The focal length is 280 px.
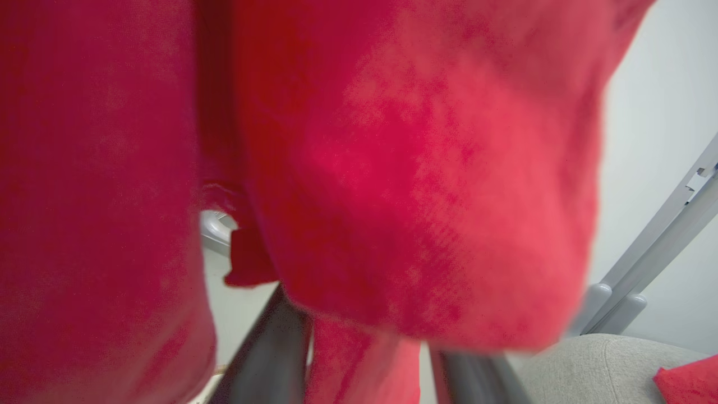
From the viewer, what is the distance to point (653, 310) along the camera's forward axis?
52.1 cm

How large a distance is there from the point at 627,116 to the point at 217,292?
0.88 meters

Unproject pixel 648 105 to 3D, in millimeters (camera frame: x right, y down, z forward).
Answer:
(445, -147, 397)

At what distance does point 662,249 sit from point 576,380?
1.220 ft

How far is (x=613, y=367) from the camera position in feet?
0.94

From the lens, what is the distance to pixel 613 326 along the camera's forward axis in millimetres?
553

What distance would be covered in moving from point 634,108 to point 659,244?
26.2cm

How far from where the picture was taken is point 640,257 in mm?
493

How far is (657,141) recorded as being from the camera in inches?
16.19

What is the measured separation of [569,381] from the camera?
0.30m

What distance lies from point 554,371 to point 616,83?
0.43 meters

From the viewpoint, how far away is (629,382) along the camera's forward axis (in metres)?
0.27

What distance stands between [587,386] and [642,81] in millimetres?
433

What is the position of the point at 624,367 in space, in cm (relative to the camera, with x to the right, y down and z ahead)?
(29.1, 18.2, 28.2)

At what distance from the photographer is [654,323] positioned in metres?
0.53

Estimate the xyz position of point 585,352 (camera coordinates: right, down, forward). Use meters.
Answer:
(0.275, 0.183, 0.319)

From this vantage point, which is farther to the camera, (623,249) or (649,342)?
(623,249)

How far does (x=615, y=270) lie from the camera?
518 mm

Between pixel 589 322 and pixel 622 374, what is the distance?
1.215ft
